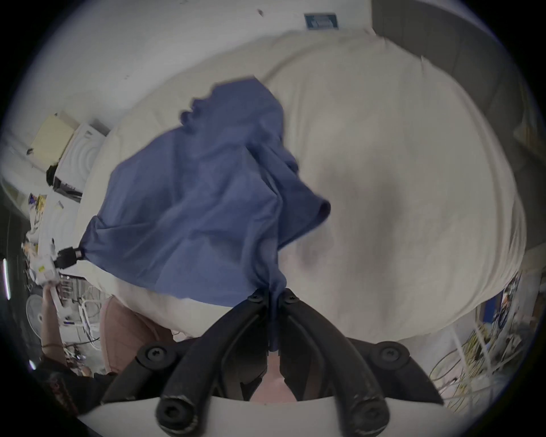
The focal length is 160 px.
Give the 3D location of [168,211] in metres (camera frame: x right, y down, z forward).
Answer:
(-0.170, -0.011, 0.228)

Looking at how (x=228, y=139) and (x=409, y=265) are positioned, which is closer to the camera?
(x=409, y=265)

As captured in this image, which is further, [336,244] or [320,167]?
[320,167]

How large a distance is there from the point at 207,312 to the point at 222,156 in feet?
0.72

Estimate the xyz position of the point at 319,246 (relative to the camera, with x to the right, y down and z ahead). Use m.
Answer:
(0.050, 0.029, 0.166)

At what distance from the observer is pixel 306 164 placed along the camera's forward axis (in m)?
0.19

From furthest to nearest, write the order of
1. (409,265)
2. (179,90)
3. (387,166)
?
(179,90)
(387,166)
(409,265)

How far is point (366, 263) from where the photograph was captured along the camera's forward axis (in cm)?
14.7

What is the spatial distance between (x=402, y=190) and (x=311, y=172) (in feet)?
0.38

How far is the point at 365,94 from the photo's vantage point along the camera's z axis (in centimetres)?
19.4

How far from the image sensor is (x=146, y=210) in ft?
0.80

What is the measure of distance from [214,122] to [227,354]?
310 millimetres

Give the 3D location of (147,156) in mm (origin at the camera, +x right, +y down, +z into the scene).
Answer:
(-296, -147, 289)

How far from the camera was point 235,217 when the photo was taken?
188mm

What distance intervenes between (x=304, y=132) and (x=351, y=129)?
0.07m

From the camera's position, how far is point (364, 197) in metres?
0.16

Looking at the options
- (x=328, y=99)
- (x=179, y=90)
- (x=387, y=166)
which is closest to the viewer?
(x=387, y=166)

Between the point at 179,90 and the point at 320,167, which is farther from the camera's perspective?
the point at 179,90

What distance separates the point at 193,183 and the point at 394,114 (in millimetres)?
339

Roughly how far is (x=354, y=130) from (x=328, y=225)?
14.2cm

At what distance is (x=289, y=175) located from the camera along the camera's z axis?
0.17 metres

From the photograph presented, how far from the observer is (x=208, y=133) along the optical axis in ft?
0.79

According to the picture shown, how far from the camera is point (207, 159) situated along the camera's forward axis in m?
0.22
